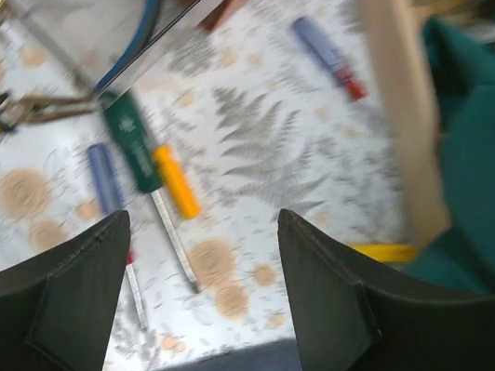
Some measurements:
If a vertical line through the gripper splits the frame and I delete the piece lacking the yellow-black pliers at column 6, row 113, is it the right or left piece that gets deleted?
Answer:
right
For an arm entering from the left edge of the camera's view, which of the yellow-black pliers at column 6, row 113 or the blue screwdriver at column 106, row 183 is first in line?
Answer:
the yellow-black pliers
